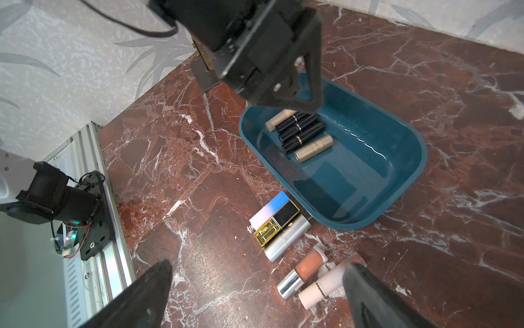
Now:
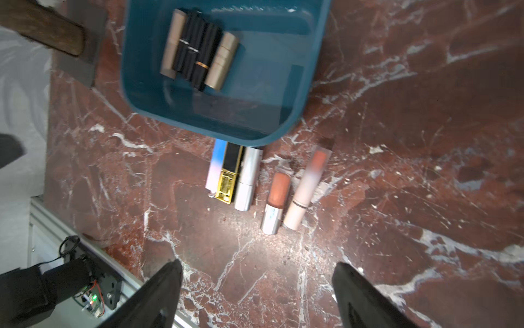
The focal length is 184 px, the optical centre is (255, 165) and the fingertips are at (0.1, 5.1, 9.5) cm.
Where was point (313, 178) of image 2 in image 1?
[343, 276]
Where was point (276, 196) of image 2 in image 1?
[304, 268]
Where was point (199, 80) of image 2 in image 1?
[290, 147]
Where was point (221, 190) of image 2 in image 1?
[261, 231]
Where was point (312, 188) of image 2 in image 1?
[337, 284]
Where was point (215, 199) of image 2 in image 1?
[247, 234]
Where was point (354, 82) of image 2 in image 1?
[404, 229]
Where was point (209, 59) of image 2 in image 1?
[305, 140]
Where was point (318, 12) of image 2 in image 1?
[406, 176]
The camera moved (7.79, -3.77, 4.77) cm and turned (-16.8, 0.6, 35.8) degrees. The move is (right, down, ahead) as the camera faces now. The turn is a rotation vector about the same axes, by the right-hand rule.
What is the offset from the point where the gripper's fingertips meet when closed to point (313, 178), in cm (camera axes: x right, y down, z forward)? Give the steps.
In image 1: (343, 276)
Lens distortion: small, but non-square pixels can throw off triangulation
Depth by eye ≈ 19.9 cm
Right of the camera = (x - centre x) · depth / focal length = (313 - 255) · 19.9 / 184 = 6.3 cm
Down from the camera = (y - centre y) · depth / focal length = (178 - 165) · 19.9 / 184 = 1.4 cm
Offset = (right, down, depth) - fingertips = (6.3, 1.4, 19.9) - (0.1, 5.1, 9.5) = (6.2, -3.7, 10.4) cm
Is that point where the fingertips would close? no
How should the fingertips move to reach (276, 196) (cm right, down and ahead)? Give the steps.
In image 1: (304, 268)
Lens distortion: small
Without the rotation = (304, 268) rotated by (16.8, -0.6, -35.8) degrees = (329, 167)
Disparity in x = 329 - 276 = 53 px
Pixels from centre = 329 - 255 = 74 px
Depth = (focal length · move right - pixels from centre · move ahead) / disparity = (184 · 7.79 - 74 · 4.77) / 53 = (1433.36 - 352.98) / 53 = 1080.38 / 53 = 20.4 cm
Right of the camera ≈ 2.2 cm
Down from the camera ≈ 3.3 cm
Offset = (right, down, depth) - fingertips = (2.2, 3.3, 20.4) - (0.1, 5.1, 9.5) = (2.1, -1.8, 10.9) cm
Is that point where the fingertips would close? no
